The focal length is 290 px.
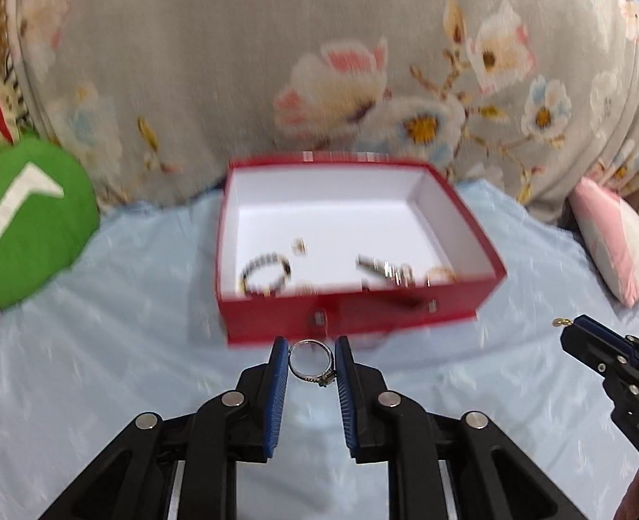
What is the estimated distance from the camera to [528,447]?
202mm

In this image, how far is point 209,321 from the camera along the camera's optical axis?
324 mm

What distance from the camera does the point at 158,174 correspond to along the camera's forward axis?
453 millimetres

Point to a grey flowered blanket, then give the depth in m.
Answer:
(311,58), 0.346 m

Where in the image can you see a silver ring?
(309, 364)

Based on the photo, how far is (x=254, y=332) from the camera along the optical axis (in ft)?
0.957

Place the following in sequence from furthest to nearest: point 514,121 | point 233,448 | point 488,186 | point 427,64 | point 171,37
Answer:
point 488,186 > point 514,121 > point 427,64 > point 171,37 > point 233,448

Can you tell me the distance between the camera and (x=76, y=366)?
0.238 m

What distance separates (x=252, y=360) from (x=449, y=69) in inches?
20.38

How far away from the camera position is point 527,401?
0.249 meters

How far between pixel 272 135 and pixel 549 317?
0.553 metres

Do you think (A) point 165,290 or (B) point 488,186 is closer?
(A) point 165,290

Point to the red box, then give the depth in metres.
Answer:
[357, 319], 0.298 metres

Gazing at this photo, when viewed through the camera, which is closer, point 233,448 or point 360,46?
point 233,448

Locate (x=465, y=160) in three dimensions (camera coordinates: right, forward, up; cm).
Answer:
(31.0, 53.3, 21.3)

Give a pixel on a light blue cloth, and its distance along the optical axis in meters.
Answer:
(76, 387), 0.219 meters

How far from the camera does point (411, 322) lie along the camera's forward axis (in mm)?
328

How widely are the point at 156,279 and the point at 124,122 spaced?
27.4 centimetres

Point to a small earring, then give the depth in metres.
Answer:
(299, 246), 0.412 metres

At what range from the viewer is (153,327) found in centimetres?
30.4

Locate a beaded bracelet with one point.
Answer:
(266, 271)

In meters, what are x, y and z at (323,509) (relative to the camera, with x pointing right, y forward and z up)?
(0.005, 0.173, -0.206)

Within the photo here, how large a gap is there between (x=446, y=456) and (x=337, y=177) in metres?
0.429
